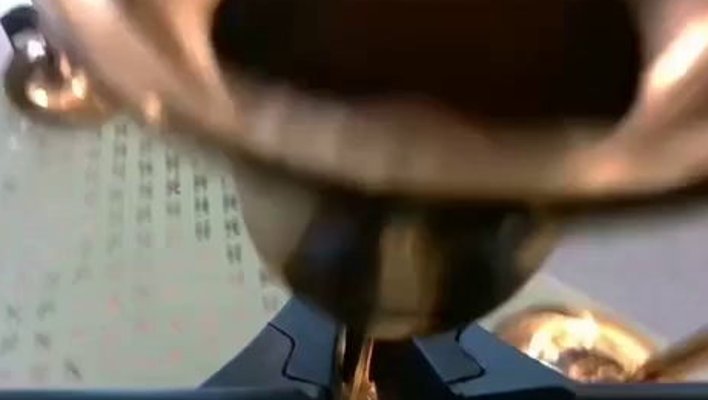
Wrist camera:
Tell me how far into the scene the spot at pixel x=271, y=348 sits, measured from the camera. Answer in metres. approximately 0.066 metres
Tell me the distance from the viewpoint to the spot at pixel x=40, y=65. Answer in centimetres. approximately 21.1 centimetres
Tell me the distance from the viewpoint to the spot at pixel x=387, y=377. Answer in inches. approximately 3.4 inches
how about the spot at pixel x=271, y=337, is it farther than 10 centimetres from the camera no
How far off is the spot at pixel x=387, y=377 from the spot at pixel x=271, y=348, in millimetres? approximately 28 millimetres
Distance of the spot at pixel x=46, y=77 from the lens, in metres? approximately 0.209 metres
